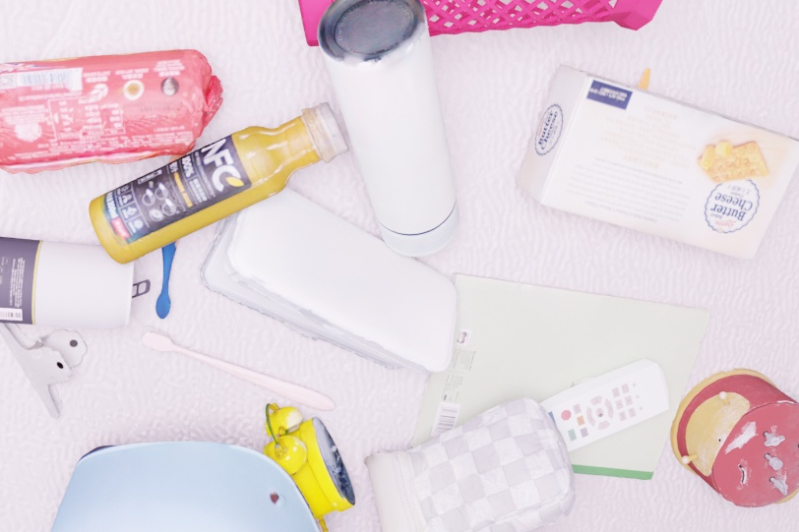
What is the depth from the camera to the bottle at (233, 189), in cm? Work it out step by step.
Edge pixels: (97, 237), (338, 124)
True size parallel to the image plane ≈ 19.1 cm
Apparent size = √((338 - 97)² + (237 - 124)²) = 266 px
Focal length ≈ 900 px
Distance from the camera = focal length · true size / apparent size = 900 · 19.1 / 266 = 64.6 cm
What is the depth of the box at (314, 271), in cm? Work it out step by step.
Edge pixels: (219, 231), (453, 342)
True size parallel to the image plane ≈ 21.3 cm
Apparent size = √((453 - 219)² + (342 - 231)²) = 259 px
Distance from the camera = focal length · true size / apparent size = 900 · 21.3 / 259 = 74.0 cm
